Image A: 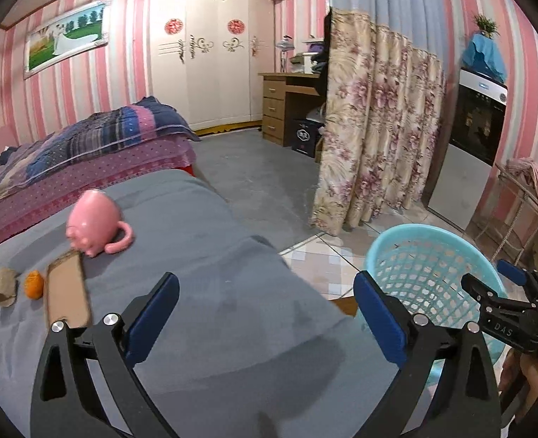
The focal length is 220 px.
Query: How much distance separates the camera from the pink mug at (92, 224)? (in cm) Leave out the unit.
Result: 20.9
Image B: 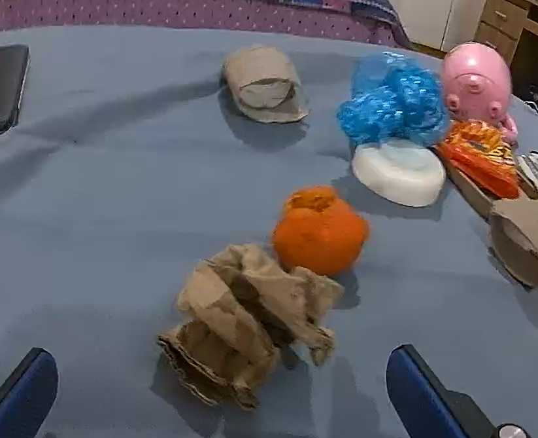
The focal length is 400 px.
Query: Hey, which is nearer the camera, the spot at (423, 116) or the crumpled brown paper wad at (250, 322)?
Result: crumpled brown paper wad at (250, 322)
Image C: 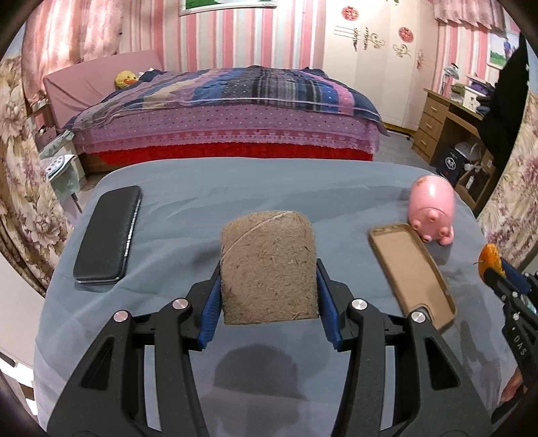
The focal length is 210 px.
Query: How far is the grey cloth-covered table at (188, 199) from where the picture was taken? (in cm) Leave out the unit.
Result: 25.9
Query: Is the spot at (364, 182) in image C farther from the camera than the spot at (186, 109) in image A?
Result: no
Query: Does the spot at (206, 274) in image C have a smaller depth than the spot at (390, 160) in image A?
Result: yes
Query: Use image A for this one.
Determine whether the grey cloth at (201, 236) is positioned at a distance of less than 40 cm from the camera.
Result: yes
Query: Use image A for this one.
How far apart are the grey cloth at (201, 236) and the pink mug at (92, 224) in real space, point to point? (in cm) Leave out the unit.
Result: 15.0
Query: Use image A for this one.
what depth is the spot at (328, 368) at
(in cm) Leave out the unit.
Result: 14.5
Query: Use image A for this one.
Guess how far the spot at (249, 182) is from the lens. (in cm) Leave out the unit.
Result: 143.9
